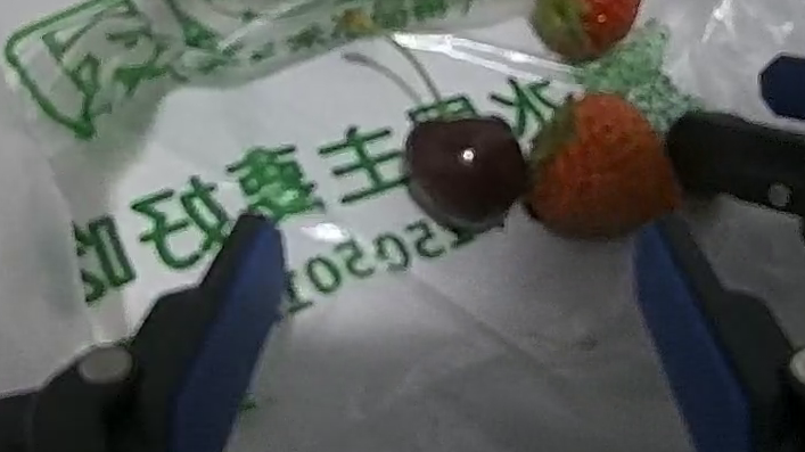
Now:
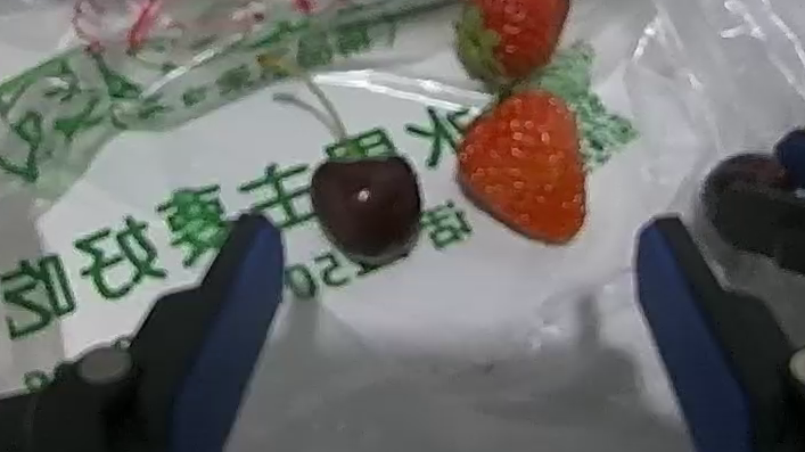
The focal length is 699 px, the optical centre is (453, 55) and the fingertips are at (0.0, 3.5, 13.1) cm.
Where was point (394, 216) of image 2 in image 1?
[498, 179]
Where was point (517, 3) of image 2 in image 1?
out of view
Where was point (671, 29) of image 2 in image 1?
[740, 9]
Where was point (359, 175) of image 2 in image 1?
[460, 135]
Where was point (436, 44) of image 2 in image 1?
[509, 17]
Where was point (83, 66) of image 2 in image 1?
[153, 7]
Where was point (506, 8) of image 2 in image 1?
out of view
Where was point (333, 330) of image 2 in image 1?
[426, 304]
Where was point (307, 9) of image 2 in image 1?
out of view
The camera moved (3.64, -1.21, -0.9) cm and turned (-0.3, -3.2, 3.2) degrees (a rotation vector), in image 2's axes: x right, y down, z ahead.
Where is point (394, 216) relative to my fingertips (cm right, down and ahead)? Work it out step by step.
Same point in image 1: (498, 179)
Lens distortion: small
With the camera's turn undone = (498, 179) rotated by (0.3, 3.2, -3.2) degrees = (544, 172)
Parallax in x = 544 − 394 = 150 px
Pixels from centre = 544 − 453 = 91 px
Depth = (focal length × move right − pixels from centre × move ahead) ÷ parallax = (699 × 3.64 − 91 × (-0.9)) ÷ 150 = (2544.36 − (-81.9)) ÷ 150 = 2626.26 ÷ 150 = 17.5 cm
Right of the camera = (x − centre x) × depth ÷ focal length = (394 − 453) × 17.5 ÷ 699 = -1.5 cm
Down from the camera = (y − centre y) × depth ÷ focal length = (216 − 55) × 17.5 ÷ 699 = 4.0 cm
From the fingertips = (right, down, depth) − fingertips = (-1.5, 4.0, 17.5) − (0.0, 3.5, 13.1) = (-1.5, 0.5, 4.4) cm
Would closing now pinch that exact spot? no
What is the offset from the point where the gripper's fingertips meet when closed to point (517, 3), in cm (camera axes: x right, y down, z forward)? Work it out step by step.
Same point in image 1: out of view, so can't triangulate
Estimated depth ≈ 21.4 cm
Right of the camera = (x − centre x) × depth ÷ focal length = (517 − 453) × 21.4 ÷ 699 = 2.0 cm
Down from the camera = (y − centre y) × depth ÷ focal length = (3 − 55) × 21.4 ÷ 699 = -1.6 cm
From the fingertips = (right, down, depth) − fingertips = (2.0, -1.6, 21.4) − (0.0, 3.5, 13.1) = (2.0, -5.1, 8.3) cm
Would closing now pinch that exact spot? no
